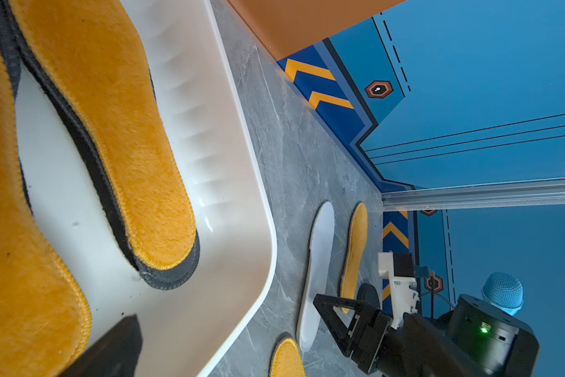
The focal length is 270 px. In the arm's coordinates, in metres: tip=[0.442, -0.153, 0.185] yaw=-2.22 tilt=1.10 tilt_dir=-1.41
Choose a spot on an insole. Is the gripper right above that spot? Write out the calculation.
Insole: at (78, 37)
Where the gripper would land: (85, 288)
Offset right in the image ≈ -0.036 m
Offset up in the image ≈ 0.151 m
Image right, in the arm's axes = (cos(yaw), sin(yaw)) = (cos(-2.22), sin(-2.22)) = (-0.605, -0.797)
Image up, in the arm's axes = (-sin(yaw), cos(yaw)) = (0.797, -0.605)
Move = offset right × image right + offset up × image up = -0.036 × (-0.605, -0.797) + 0.151 × (0.797, -0.605) = (0.142, -0.063) m
Target = tip + move = (0.442, -0.153) + (0.142, -0.063) = (0.584, -0.216) m
Distance to move = √(0.142² + (-0.063)²) = 0.155 m
Lined up (within 0.02 m)? 0.155 ≥ 0.02, so no
